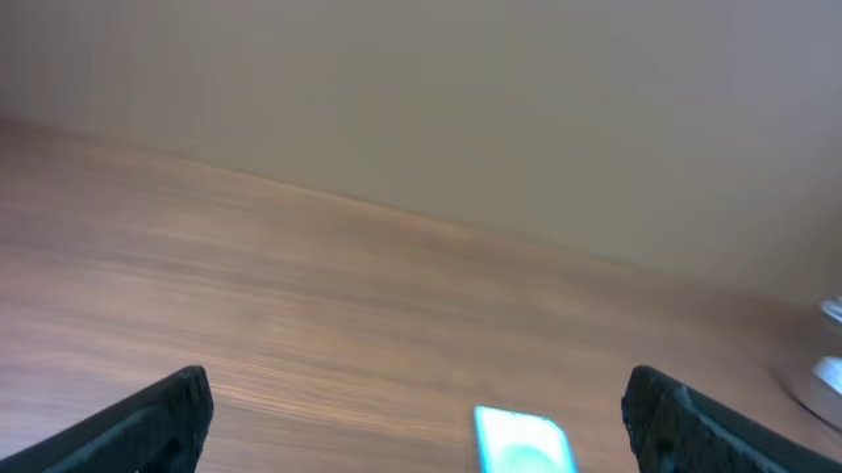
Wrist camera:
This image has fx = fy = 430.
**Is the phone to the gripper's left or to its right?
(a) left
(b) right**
b

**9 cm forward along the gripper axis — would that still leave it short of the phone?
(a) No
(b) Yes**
b

